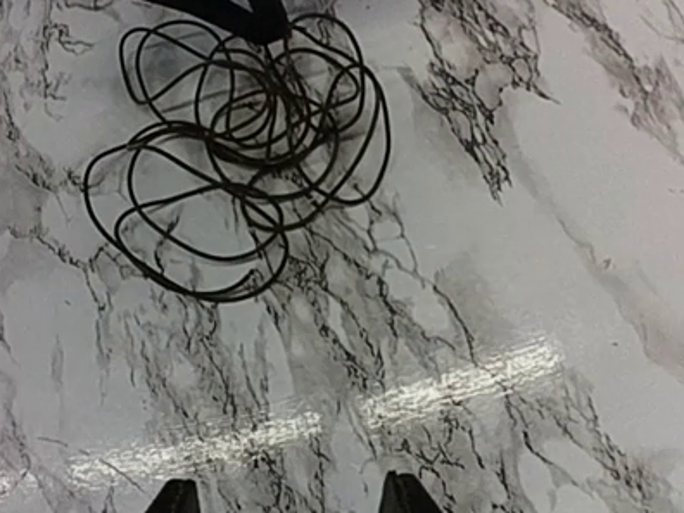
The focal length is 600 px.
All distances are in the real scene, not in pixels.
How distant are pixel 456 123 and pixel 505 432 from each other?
0.13 m

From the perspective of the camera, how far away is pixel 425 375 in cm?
22.4

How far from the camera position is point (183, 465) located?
215mm

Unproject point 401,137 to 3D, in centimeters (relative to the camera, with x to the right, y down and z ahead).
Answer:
(2.6, -5.0, 25.0)

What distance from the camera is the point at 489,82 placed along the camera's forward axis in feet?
0.84

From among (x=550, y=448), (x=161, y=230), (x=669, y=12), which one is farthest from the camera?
(x=669, y=12)

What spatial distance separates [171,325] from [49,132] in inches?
4.44

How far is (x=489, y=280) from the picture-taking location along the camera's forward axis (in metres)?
0.23

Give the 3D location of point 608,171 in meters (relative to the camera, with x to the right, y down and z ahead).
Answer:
(0.119, -0.035, 0.246)

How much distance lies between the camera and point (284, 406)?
221 millimetres

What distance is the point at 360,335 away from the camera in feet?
0.75

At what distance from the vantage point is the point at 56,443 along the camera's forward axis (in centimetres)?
21.6

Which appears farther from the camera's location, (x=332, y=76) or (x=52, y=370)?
(x=332, y=76)

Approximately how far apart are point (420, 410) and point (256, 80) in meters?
0.16

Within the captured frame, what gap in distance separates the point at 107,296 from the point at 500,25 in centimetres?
21.8

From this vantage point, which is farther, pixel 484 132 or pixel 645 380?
pixel 484 132

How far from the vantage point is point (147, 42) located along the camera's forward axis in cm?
26.4

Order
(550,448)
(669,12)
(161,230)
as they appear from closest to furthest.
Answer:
(550,448) < (161,230) < (669,12)

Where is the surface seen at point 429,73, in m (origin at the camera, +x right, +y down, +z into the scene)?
(0.040, -0.082, 0.258)

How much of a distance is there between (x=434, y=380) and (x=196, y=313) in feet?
0.32

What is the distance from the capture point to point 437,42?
0.861 feet

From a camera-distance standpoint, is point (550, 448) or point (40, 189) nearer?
point (550, 448)

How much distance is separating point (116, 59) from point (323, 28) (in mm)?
101
